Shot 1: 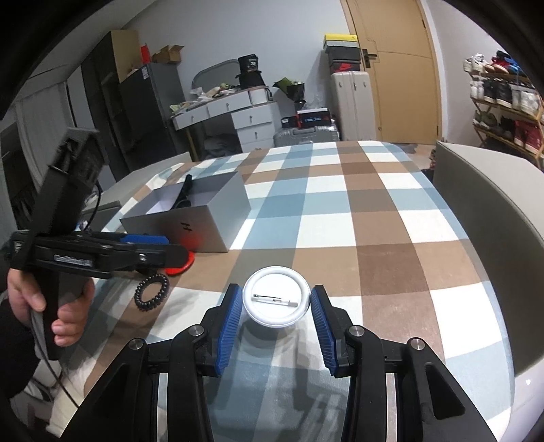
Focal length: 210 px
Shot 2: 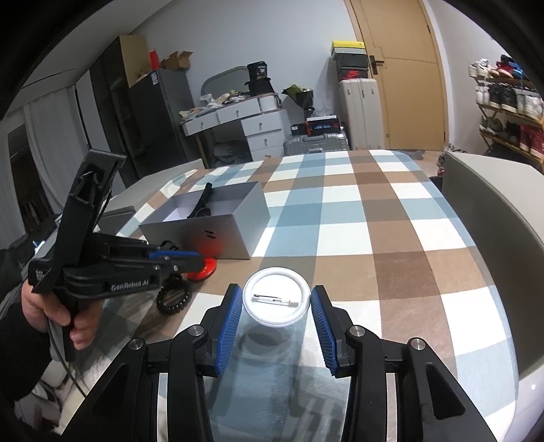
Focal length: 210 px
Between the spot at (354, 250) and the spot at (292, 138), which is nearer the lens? the spot at (354, 250)
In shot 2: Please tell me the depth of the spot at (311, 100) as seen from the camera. The spot at (311, 100) sits about 63.0 inches away.
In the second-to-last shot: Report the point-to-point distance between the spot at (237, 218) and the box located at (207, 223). Looks like 2.1 inches.
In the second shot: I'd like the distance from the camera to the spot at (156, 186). 22.3 inches.
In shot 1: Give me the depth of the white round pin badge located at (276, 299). Approximately 4.8 inches.
